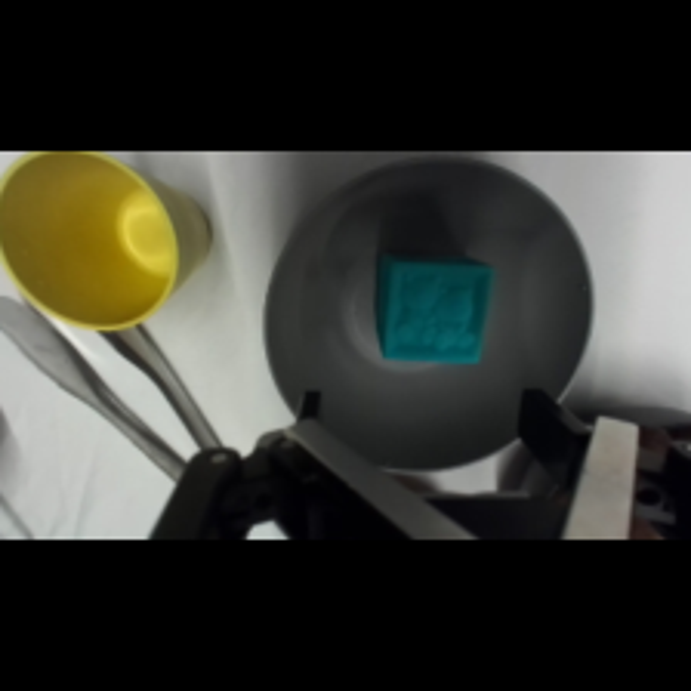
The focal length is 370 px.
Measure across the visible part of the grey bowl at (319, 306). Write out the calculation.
Actual size: about 17.4 cm
Edges: (305, 223), (560, 397)
Size in pixels = sqrt((560 - 305)^2 + (397 - 223)^2) = 309 px
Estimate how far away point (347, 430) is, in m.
0.24
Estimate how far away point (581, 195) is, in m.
0.23
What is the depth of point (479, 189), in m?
0.19
